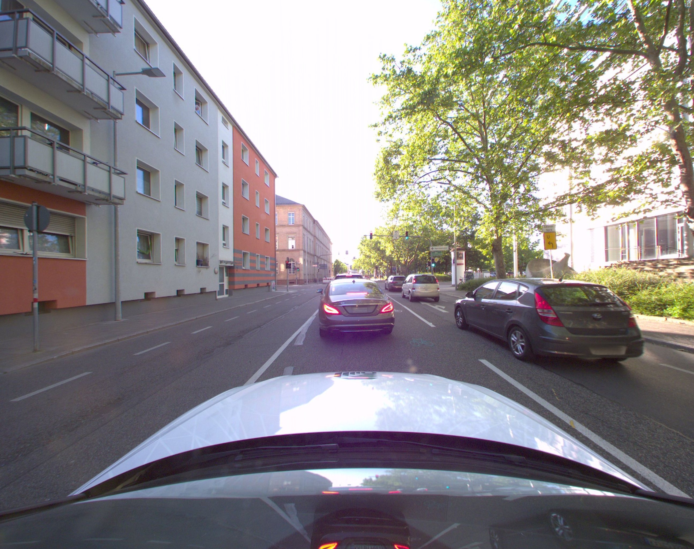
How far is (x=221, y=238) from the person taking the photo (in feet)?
55.0

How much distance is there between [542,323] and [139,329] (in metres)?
10.4

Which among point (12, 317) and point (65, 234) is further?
point (65, 234)

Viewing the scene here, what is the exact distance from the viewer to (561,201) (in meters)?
14.9

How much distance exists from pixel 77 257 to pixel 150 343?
184 inches

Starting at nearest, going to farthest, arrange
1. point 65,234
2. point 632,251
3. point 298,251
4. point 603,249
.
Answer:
point 65,234
point 632,251
point 603,249
point 298,251

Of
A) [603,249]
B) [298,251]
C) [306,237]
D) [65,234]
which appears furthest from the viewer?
[306,237]

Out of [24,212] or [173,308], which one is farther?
[173,308]

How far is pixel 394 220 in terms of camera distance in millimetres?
53057

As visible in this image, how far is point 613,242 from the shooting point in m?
22.6

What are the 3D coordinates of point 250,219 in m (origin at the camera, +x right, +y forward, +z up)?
(-8.31, 21.30, 4.33)

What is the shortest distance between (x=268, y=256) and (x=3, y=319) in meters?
19.2

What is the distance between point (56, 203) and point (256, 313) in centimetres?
681

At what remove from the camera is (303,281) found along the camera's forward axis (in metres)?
44.5

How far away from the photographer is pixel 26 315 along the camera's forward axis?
22.5ft

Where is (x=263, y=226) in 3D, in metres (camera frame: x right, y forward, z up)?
(-8.26, 24.31, 4.33)

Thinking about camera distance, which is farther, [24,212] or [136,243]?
[136,243]

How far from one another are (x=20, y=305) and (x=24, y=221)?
2.21 metres

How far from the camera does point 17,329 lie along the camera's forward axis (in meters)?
6.65

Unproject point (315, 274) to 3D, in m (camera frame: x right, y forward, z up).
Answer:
(-7.91, 57.01, -0.34)

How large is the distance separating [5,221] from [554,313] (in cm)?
1230

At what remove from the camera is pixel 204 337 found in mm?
6901

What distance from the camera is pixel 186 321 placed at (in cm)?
958
